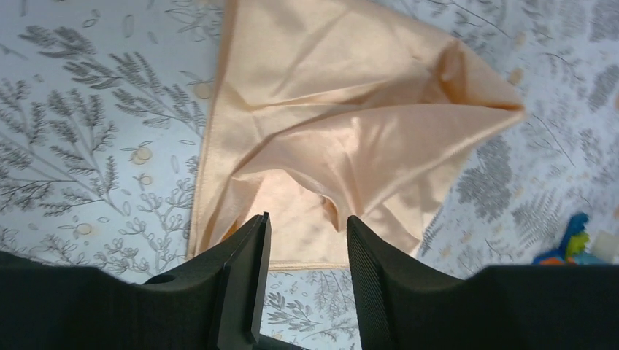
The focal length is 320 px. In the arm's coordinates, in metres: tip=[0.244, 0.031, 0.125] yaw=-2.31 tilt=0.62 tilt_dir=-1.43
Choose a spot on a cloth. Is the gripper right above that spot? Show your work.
Cloth: pixel (360, 101)
Where the gripper would land: (247, 149)
Error right in the image ≈ 0.098 m
Error up in the image ≈ 0.031 m
Image right, in the arm's axes = (cos(yaw), sin(yaw)) = (cos(-2.31), sin(-2.31)) = (-0.674, -0.739)
Image up, in the arm's axes = (-sin(yaw), cos(yaw)) = (0.739, -0.674)
Move = error right · image right + error up · image up = 0.098 · (-0.674, -0.739) + 0.031 · (0.739, -0.674) = (-0.043, -0.093) m
New position = tip + move = (0.244, 0.031) + (-0.043, -0.093) = (0.201, -0.062) m
Distance to move = √((-0.043)² + (-0.093)²) = 0.102 m
Lined up (within 0.02 m)? 0.102 ≥ 0.02, so no
